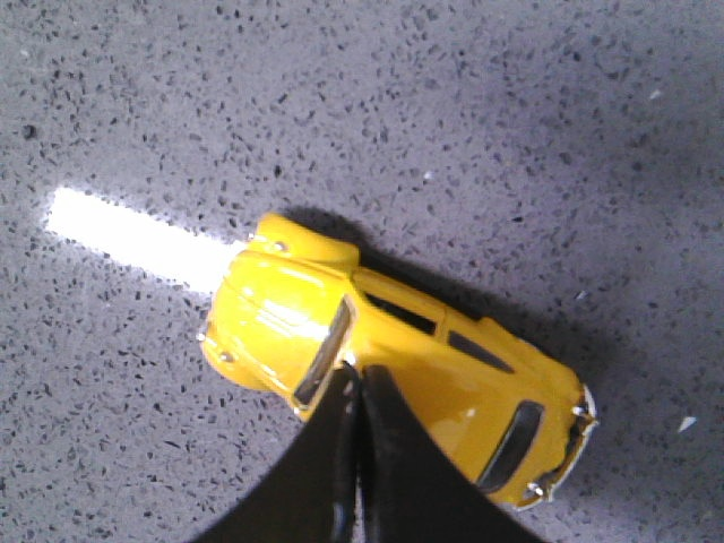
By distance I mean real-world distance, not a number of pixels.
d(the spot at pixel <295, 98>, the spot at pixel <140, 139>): 4.9cm.
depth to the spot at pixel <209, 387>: 17.3cm.
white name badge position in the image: Can't see any white name badge.
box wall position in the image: Not in this picture.
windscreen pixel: <325, 354>
